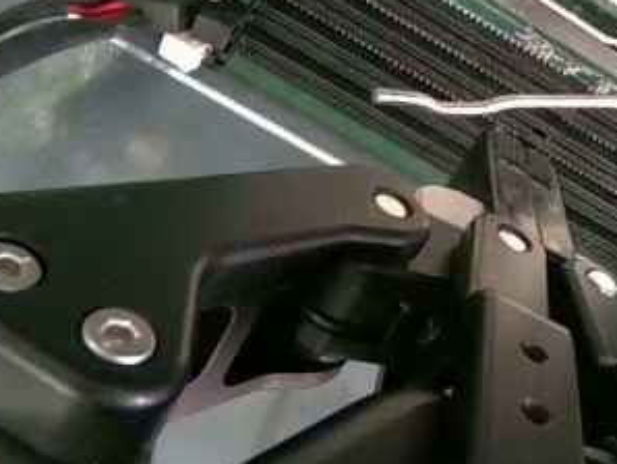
Prompt: The spot at (81, 280) is how far from the camera?
Response: around 0.082 metres

Prompt: Please tell me the depth of the spot at (431, 21) as seen from the camera.
Response: around 0.173 metres

Prompt: For the spot at (444, 85) and the spot at (59, 417), which is farther from the camera?
Response: the spot at (444, 85)

Prompt: How far into the scene is the spot at (247, 23), counting from the camera?
Response: around 0.184 metres

Prompt: Please give distance of the spot at (247, 23) from the spot at (431, 21).
Response: around 0.041 metres

